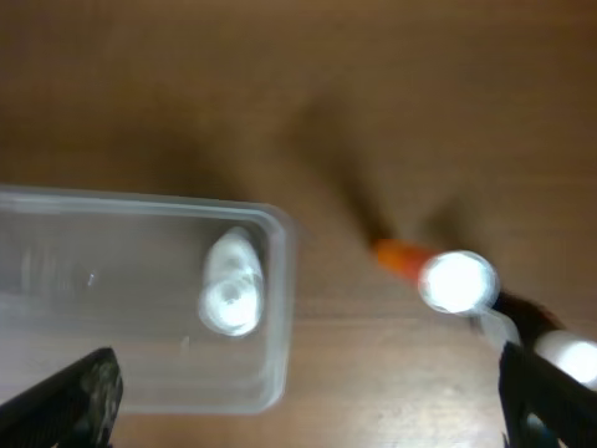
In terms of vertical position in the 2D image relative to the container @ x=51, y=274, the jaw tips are further down.
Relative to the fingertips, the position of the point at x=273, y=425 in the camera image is lower.
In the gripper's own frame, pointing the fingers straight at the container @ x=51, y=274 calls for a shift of 20.9 cm to the left and 11.1 cm down.
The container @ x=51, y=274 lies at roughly 34.2 cm from the camera.
